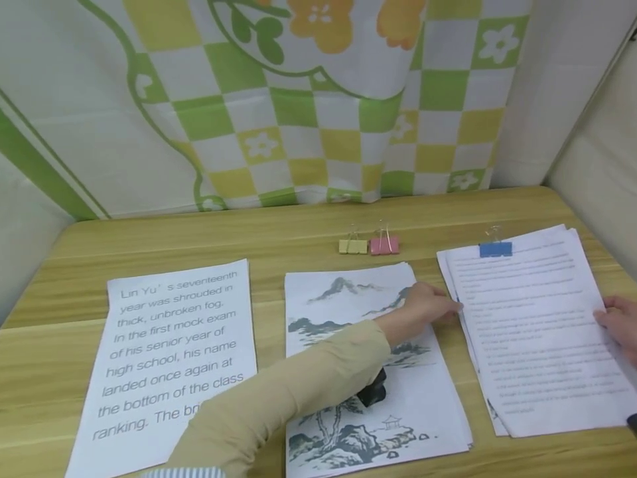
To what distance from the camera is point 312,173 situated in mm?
639

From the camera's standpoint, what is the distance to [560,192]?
64.2 cm

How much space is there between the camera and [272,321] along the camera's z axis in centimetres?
50.2

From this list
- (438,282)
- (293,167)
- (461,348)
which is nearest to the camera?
(461,348)

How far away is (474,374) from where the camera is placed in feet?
1.366

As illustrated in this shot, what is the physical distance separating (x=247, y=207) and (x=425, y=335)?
17.55 inches

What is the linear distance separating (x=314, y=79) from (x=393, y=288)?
378 mm

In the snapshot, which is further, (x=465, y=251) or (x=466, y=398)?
(x=465, y=251)

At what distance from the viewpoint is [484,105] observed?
51.3 cm

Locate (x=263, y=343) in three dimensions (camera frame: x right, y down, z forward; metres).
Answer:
(-0.077, 0.166, 0.478)

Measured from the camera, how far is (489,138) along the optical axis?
1.847 feet

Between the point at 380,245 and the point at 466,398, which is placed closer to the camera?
the point at 466,398

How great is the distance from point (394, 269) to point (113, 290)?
0.449 metres

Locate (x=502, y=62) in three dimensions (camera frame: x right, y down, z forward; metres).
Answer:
(0.274, -0.294, 0.457)

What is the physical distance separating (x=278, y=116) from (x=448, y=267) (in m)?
0.400

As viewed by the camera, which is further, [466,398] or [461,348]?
[461,348]

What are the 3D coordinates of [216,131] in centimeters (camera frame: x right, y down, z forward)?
(-16.5, -19.5, 55.6)

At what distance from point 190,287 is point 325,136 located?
35.9 cm

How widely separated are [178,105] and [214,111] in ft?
0.167

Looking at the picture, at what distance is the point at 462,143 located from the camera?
0.574m

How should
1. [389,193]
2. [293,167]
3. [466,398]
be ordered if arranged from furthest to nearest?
[389,193] > [293,167] > [466,398]

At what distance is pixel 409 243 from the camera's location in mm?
578

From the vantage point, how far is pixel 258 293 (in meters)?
0.541
